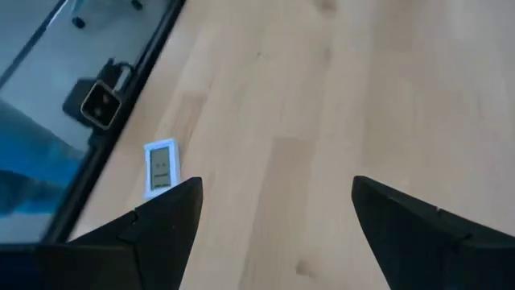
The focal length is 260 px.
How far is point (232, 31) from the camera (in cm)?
36.8
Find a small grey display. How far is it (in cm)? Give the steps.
Location: (159, 154)
Edges: (159, 148), (160, 187)
Size in the image = sqrt((160 - 159)^2 + (187 - 148)^2) = 39 px
Actual size: about 4.4 cm
Depth = focal length * actual size / size in the image = 260 * 4.4 / 39 = 29.3 cm
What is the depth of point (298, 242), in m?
0.241
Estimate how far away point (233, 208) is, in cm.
26.3
